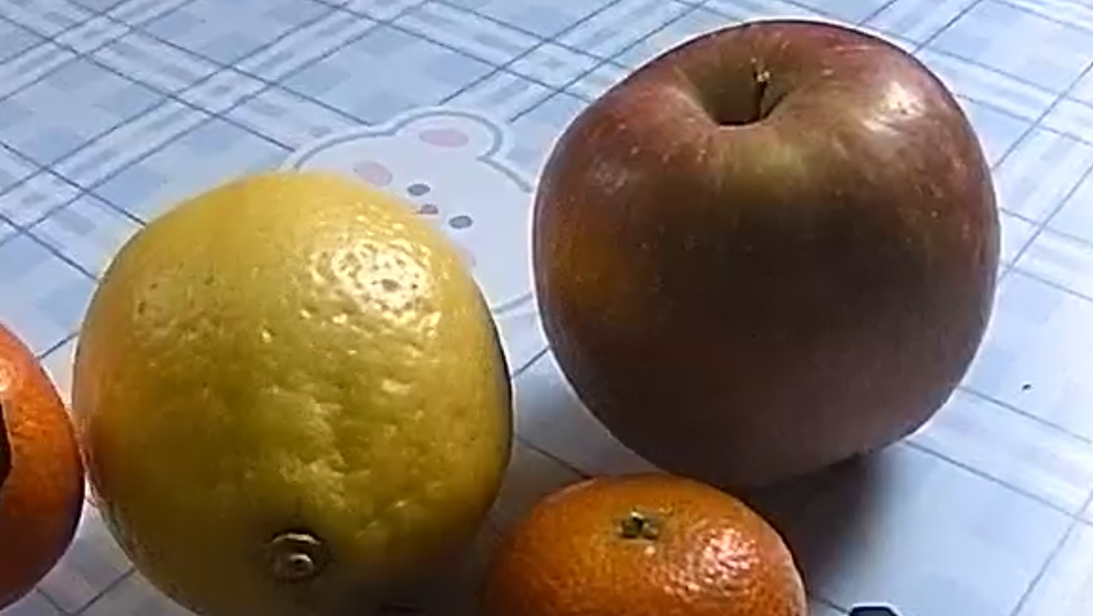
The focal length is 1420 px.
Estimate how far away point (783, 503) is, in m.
0.199
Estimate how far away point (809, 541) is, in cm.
19.3
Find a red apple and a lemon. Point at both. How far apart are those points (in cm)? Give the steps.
Red apple: at (760, 224), depth ≈ 16.8 cm
Lemon: at (286, 368), depth ≈ 14.7 cm
Difference in the image plane ≈ 5.4 cm
Depth difference = 16.8 - 14.7 = 2.1 cm
Total distance = √(difference in the image plane² + depth difference²) = √(5.4² + 2.1²) = 5.8 cm
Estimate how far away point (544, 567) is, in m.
0.144
